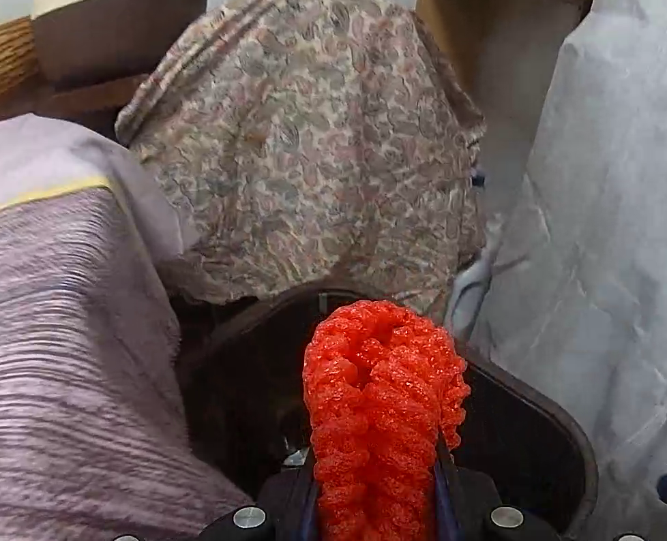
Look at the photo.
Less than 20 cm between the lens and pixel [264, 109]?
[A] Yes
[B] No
B
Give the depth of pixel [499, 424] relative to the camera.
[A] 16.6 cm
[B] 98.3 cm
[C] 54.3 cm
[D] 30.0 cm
D
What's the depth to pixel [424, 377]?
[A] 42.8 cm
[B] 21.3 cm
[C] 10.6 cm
C
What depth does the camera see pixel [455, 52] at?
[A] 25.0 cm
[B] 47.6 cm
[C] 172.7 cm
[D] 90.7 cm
D
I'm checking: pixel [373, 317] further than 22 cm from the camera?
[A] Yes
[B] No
B
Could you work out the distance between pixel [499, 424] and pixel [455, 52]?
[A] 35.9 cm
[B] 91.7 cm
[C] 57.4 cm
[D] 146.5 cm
B
